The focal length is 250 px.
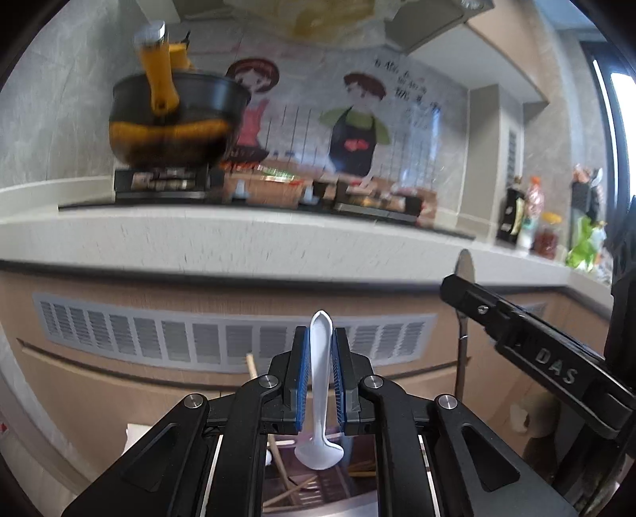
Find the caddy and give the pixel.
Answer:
(318, 489)

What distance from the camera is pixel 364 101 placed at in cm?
70.3

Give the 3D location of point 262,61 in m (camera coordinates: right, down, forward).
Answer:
(-0.187, -0.684, 0.576)

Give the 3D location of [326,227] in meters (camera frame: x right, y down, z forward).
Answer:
(0.006, -0.036, 0.210)

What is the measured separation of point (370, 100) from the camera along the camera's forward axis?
70.4 centimetres

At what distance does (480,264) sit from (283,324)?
0.262 m

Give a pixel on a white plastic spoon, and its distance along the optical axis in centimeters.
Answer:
(320, 381), 11.8 centimeters

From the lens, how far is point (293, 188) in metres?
0.759

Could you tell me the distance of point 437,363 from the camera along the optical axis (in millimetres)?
356

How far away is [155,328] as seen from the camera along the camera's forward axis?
22.2cm

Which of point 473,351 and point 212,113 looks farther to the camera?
point 473,351

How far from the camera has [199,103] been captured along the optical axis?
0.963ft

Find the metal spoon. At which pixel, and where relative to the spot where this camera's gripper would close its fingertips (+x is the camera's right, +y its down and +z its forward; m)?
(463, 271), offset (0.100, -0.033, 0.018)

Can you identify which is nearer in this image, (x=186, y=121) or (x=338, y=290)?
(x=338, y=290)

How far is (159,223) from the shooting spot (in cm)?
17.1

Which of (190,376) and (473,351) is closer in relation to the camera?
(190,376)

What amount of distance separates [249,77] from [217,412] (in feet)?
2.848

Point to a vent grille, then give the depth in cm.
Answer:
(198, 338), 23.8 cm

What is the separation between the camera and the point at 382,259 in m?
0.235

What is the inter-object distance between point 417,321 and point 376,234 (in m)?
0.155

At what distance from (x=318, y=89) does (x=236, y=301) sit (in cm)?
76.2
